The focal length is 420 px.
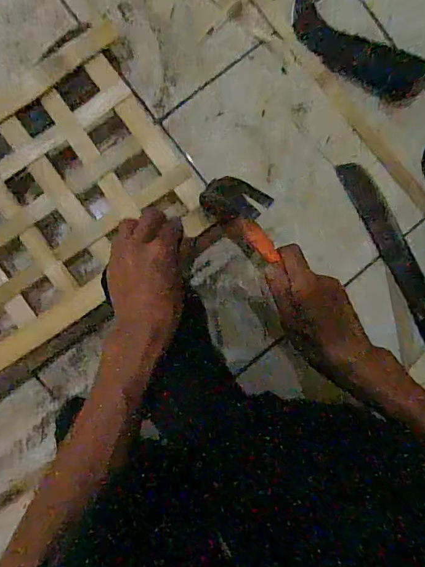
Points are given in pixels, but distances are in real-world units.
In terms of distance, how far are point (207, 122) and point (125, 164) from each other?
0.411 feet

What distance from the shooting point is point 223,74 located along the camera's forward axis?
0.500m

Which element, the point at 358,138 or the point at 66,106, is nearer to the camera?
the point at 66,106

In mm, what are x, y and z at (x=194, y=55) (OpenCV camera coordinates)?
(-21, -273, 495)

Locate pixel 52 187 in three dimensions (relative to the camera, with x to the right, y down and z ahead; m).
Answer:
(-0.168, -0.102, 0.433)

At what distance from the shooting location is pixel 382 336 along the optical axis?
54.4 cm

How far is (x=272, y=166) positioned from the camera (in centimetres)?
51.8

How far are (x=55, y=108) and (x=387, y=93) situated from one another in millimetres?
389

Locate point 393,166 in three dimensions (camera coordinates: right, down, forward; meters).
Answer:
(0.228, -0.148, 0.536)

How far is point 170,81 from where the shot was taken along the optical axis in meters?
0.492

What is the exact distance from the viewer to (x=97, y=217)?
0.440m

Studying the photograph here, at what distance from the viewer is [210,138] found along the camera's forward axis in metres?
0.503

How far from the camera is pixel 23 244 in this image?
432 millimetres

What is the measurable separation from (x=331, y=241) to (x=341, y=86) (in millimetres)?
191

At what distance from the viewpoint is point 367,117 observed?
1.721 ft

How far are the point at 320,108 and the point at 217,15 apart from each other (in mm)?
166

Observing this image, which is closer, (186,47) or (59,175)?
(59,175)

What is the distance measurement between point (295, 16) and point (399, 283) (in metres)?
0.352

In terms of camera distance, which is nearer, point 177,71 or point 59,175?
point 59,175

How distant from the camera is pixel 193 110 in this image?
500 millimetres

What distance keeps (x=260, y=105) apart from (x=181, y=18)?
13.8 cm
